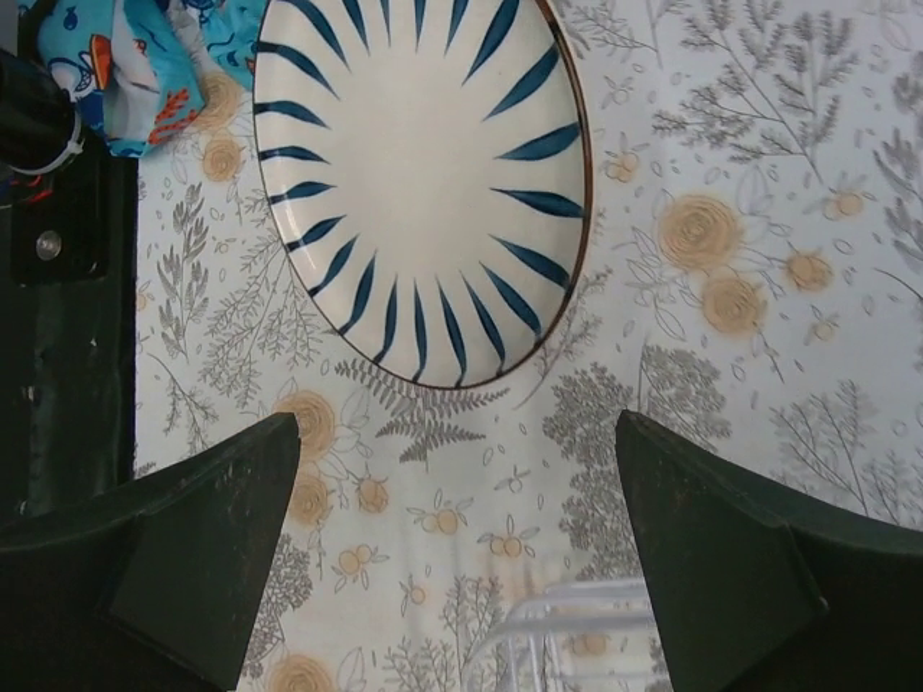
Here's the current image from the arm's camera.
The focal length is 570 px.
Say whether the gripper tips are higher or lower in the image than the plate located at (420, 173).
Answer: lower
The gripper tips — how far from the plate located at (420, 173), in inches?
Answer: 5.7 in
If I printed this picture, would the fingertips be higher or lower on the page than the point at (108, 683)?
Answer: higher
